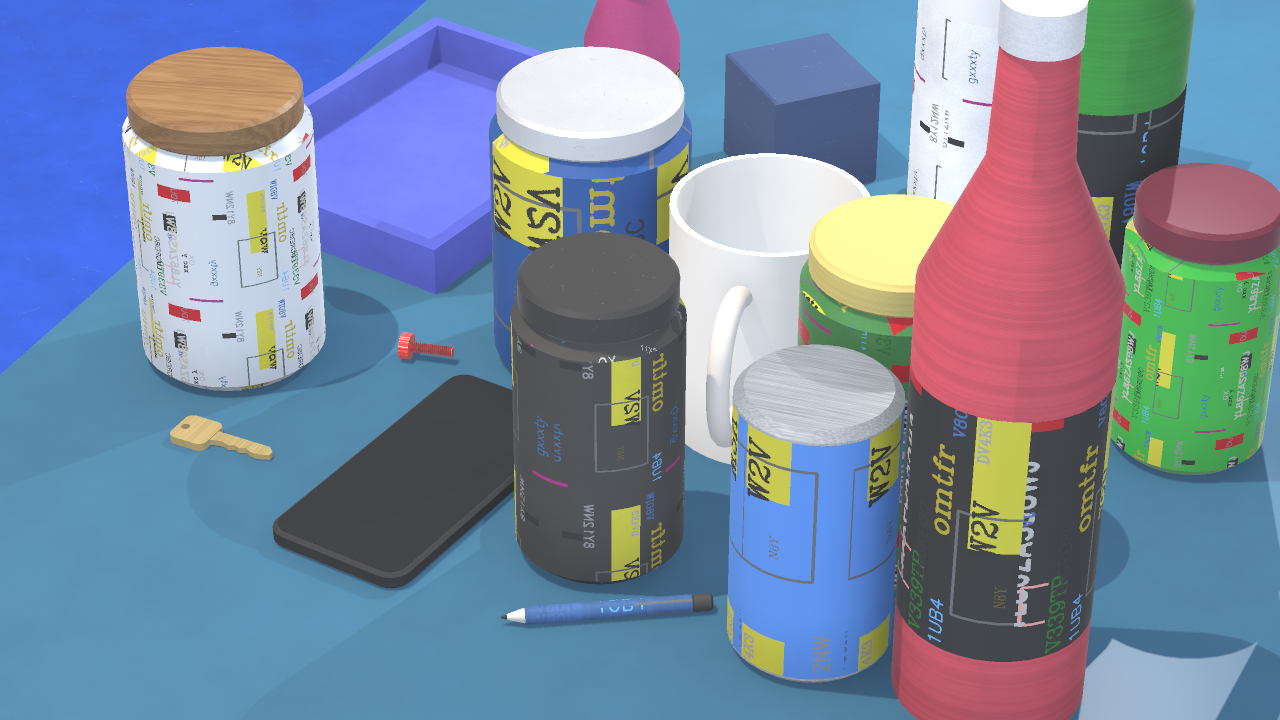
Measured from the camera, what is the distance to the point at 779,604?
47.53 inches

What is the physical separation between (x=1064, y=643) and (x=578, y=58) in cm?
36.4

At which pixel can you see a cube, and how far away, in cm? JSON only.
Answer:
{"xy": [803, 104], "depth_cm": 151.6}

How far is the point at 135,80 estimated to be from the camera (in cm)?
135.9

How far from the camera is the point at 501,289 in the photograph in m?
1.391

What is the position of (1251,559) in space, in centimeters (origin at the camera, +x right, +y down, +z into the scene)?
(25.5, 8.3, 129.9)

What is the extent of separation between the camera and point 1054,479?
1.134m

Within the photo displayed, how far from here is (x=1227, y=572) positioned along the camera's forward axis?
129.1cm

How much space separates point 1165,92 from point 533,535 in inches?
12.81

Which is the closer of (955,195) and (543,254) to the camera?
(543,254)

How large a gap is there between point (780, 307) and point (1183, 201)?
174 millimetres

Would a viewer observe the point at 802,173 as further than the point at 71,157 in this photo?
No

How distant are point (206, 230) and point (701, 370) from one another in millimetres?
223

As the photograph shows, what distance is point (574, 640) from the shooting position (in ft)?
4.107

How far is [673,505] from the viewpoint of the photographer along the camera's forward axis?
127.5 centimetres

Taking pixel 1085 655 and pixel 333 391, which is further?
pixel 333 391

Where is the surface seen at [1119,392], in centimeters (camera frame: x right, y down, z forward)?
(20.7, 1.4, 134.5)

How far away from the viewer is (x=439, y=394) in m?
1.384

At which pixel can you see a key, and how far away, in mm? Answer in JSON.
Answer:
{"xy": [213, 434], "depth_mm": 1366}
